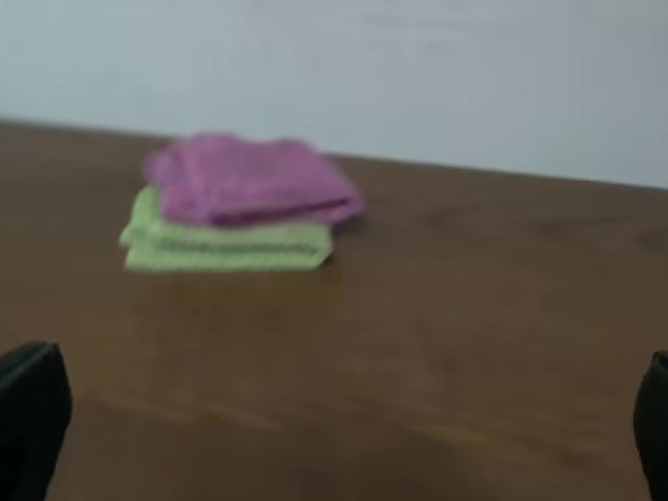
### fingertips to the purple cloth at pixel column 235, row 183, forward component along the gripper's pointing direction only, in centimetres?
36.2 centimetres

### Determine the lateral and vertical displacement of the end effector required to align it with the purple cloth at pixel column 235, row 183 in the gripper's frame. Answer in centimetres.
Left 8.9 centimetres; down 16.2 centimetres

